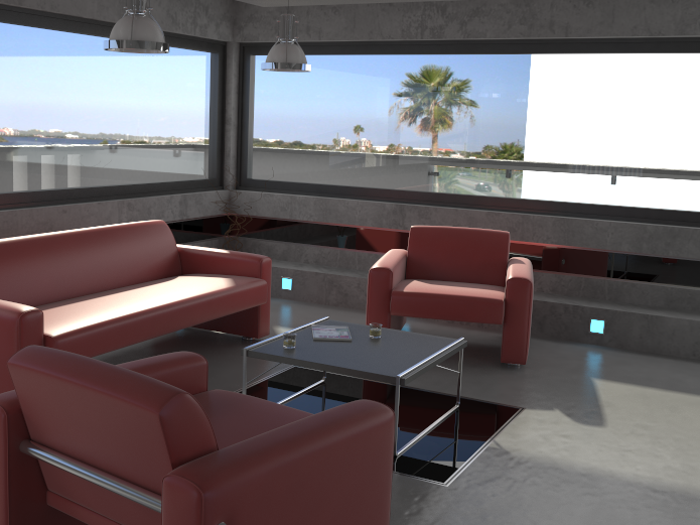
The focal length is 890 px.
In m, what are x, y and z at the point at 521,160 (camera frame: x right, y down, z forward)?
(1.51, -0.90, 8.01)

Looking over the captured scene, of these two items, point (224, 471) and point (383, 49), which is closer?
point (224, 471)

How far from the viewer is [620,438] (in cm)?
513

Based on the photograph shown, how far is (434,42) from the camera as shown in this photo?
8140mm

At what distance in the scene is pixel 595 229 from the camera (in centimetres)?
762

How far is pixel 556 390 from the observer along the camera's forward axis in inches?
237

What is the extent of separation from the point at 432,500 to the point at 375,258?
4531mm

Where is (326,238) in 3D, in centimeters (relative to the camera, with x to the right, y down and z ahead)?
(-23, -24, 873)

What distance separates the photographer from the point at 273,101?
29.6 feet

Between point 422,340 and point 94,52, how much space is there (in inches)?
154

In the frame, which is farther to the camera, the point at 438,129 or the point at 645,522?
the point at 438,129

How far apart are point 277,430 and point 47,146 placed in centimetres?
477

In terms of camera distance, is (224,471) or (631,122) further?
(631,122)

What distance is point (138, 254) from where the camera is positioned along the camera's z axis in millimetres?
6575

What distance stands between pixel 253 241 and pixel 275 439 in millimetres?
6293

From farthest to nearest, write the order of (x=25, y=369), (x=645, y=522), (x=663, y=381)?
1. (x=663, y=381)
2. (x=645, y=522)
3. (x=25, y=369)

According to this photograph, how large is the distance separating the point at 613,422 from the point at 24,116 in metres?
4.74

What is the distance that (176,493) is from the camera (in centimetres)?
259

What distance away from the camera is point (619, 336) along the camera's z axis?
7262 millimetres

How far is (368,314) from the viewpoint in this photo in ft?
21.7

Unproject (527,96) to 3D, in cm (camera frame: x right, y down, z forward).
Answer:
(155, -145, 792)

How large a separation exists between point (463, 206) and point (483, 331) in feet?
4.06

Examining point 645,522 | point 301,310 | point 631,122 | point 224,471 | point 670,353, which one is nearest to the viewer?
point 224,471
